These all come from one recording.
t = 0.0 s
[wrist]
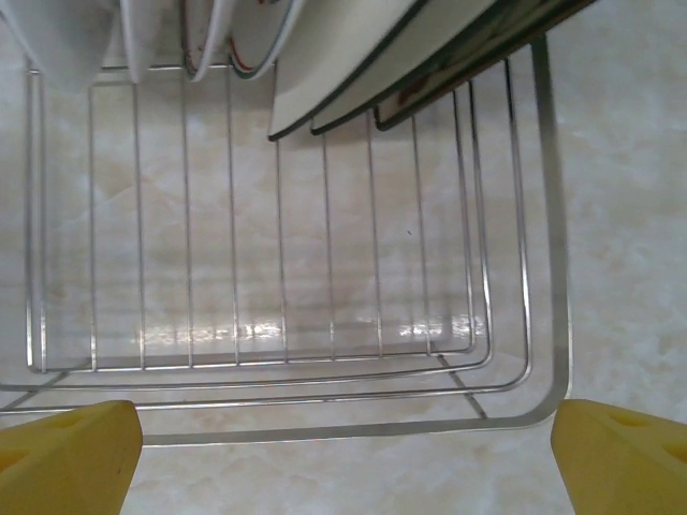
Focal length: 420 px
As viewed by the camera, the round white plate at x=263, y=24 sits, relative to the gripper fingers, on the left.
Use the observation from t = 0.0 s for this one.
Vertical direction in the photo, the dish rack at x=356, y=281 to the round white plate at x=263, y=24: up.
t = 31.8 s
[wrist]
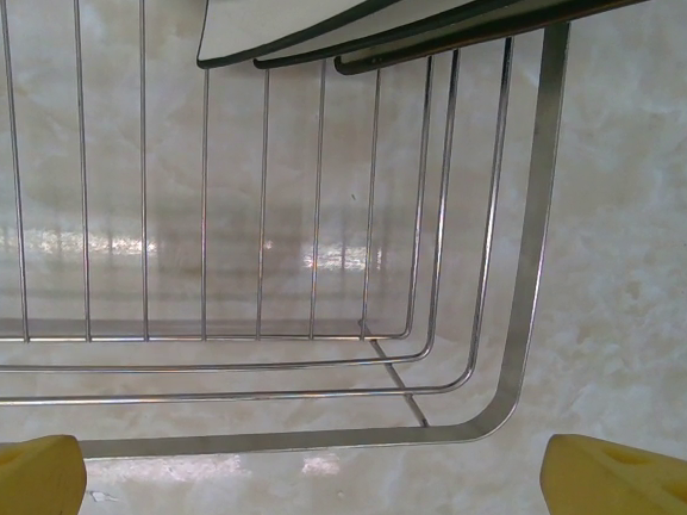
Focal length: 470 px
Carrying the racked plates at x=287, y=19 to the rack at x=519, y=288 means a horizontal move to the right in the frame.
